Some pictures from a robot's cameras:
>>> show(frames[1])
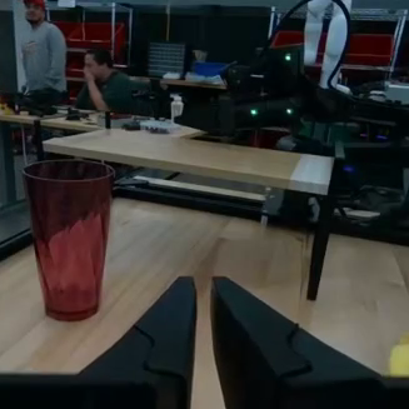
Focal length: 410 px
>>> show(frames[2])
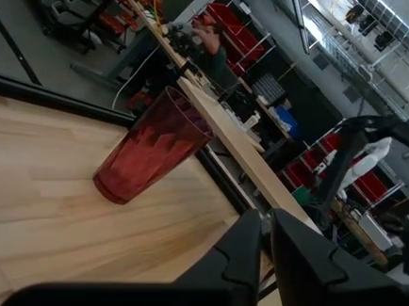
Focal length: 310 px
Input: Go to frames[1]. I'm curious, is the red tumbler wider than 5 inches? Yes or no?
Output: No
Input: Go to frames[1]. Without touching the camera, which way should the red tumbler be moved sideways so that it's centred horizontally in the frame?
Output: right
